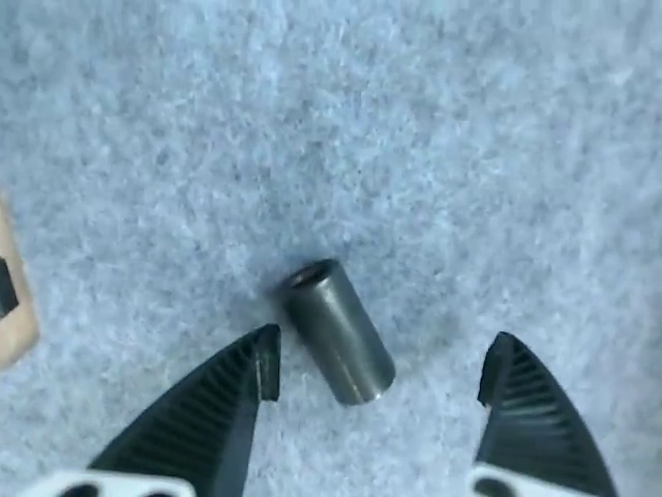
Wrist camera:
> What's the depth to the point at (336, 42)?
about 4.8 in
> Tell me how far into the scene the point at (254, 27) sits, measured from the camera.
about 4.6 in
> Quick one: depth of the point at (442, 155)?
about 5.2 in
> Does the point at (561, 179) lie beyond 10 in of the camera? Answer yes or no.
no
